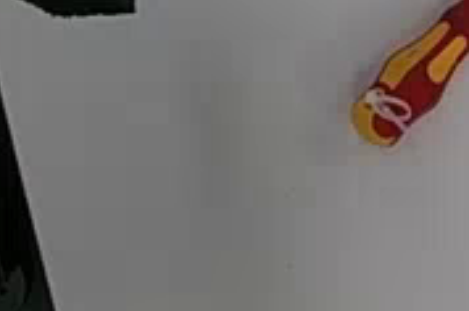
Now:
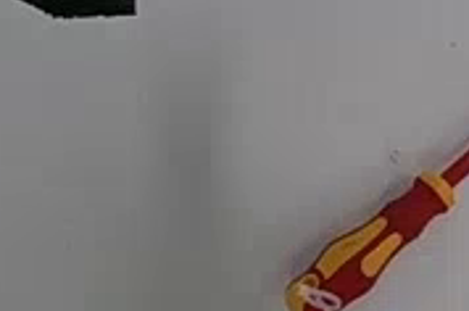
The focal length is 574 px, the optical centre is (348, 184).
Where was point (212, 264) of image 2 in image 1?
[274, 94]
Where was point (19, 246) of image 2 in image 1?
[81, 89]
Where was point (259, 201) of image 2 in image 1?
[314, 22]
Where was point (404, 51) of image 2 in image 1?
out of view
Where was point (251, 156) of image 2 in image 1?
out of view
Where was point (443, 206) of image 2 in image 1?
out of view
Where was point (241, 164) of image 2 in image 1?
out of view
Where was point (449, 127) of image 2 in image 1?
out of view
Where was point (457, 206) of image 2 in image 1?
out of view
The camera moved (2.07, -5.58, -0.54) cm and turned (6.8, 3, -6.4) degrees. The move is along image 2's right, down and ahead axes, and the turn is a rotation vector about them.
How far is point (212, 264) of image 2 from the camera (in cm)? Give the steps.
Match in image 1: (274, 94)
Lens distortion: small
With the camera's turn undone = (274, 94) rotated by (-6.8, -3, 6.4) degrees = (251, 153)
Disparity in y = 153 - 264 = -111 px
Pixels from centre = 153 - 184 = -31 px
Depth = (focal length × move down - pixels from centre × move ahead) / disparity = (574 × (-5.58) - (-31) × (-0.54)) / (-111) = (-3202.92 - 16.74) / (-111) = -3219.66 / (-111) = 29.0 cm
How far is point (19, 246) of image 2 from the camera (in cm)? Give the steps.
Match in image 1: (81, 89)
Lens distortion: small
With the camera's turn undone = (81, 89) rotated by (-6.8, -3, 6.4) degrees = (57, 125)
Disparity in y = 125 - 246 = -121 px
Pixels from centre = 125 - 184 = -59 px
Depth = (focal length × move down - pixels from centre × move ahead) / disparity = (574 × (-5.58) - (-59) × (-0.54)) / (-121) = (-3202.92 - 31.86) / (-121) = -3234.78 / (-121) = 26.7 cm
